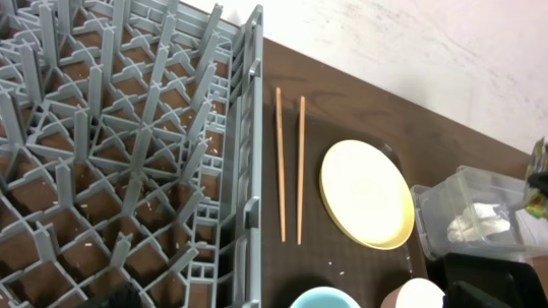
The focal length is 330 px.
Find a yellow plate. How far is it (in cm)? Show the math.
Position in the image: (363, 187)
Edge pixels: (333, 146), (399, 245)
Apparent span = √((399 - 333)² + (245 - 146)²) = 119 px
Physical span ≈ 18.3 cm
Distance from the camera = focal length · physical span / apparent span = 330 · 18.3 / 119 = 50.7 cm
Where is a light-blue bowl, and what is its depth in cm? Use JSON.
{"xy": [322, 305], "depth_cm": 37.8}
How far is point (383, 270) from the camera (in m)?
0.486
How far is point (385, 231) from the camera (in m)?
0.516
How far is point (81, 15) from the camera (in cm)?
40.5
